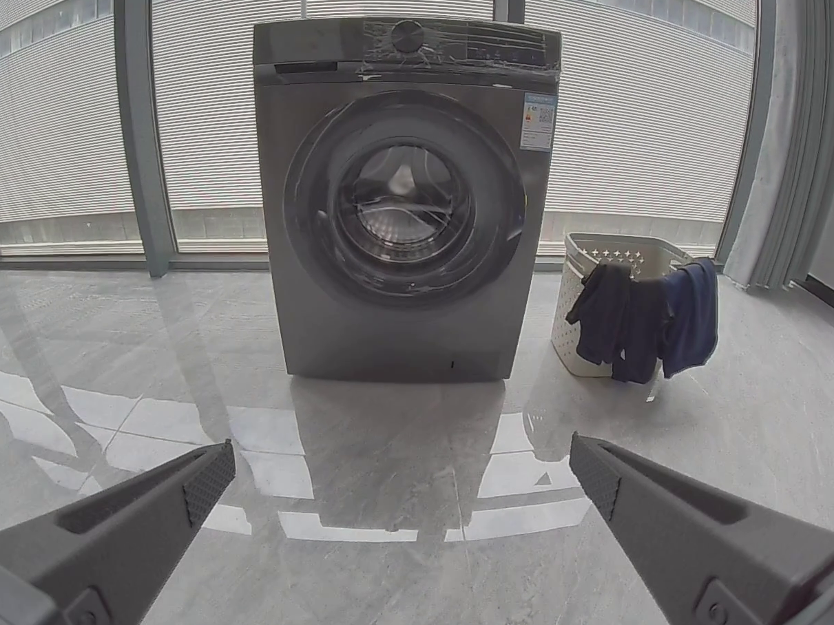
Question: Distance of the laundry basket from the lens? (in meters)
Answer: I'd say 1.007m.

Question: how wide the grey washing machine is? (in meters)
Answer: I'd say 0.583m.

